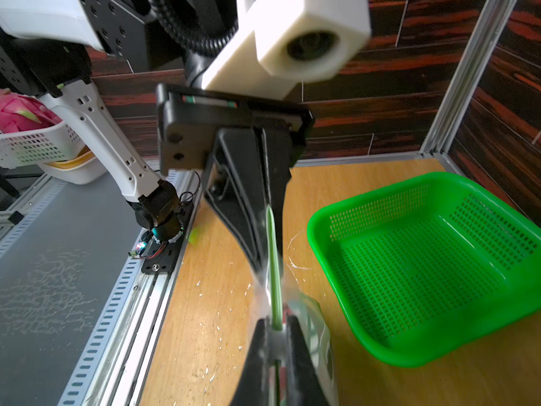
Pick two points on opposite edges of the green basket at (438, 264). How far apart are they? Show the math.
Real size ≈ 28.3 cm
Edge pixels: (408, 179), (482, 335)
Size in pixels = √((482 − 408)² + (335 − 179)²) = 173 px
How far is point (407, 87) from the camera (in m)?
0.627
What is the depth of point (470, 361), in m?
0.358
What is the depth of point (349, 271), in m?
0.467
